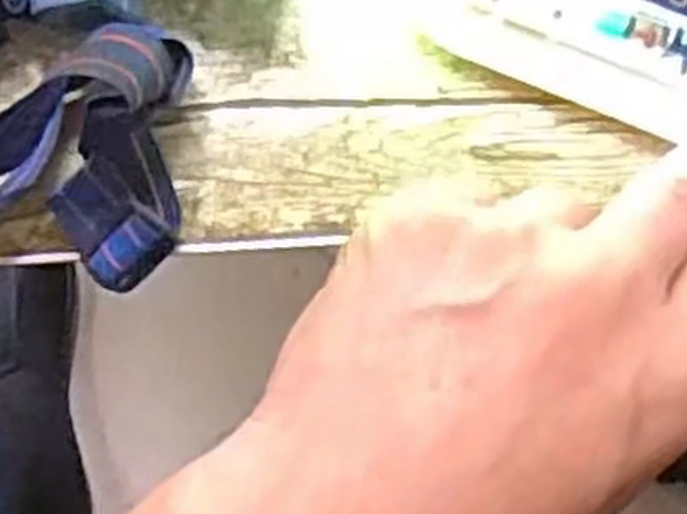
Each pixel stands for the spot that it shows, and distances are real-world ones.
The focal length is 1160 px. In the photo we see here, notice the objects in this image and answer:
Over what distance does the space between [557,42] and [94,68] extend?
133mm

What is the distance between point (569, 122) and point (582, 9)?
0.106 feet

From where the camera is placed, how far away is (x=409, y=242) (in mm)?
268

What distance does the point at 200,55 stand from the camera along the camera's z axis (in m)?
0.335

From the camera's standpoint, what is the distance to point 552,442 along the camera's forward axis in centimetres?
25.2

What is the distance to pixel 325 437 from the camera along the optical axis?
0.254 meters

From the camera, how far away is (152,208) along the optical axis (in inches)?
12.71

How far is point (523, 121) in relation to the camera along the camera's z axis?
34.0 cm

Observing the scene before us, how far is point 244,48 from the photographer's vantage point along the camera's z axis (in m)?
0.337

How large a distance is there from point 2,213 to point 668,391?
0.607 ft

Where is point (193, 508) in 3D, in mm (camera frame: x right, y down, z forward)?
(-33, 54, 255)

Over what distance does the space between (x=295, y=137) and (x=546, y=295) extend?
0.109m

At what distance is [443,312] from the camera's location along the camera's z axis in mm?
259

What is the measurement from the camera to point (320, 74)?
13.27 inches

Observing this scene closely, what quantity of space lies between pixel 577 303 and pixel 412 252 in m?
0.038

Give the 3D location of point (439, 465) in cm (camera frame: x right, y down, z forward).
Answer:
(1.9, 4.3, 25.1)

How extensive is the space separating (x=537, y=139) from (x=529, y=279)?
94 mm

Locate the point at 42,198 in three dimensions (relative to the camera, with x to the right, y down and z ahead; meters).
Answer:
(-0.087, -0.017, 0.329)
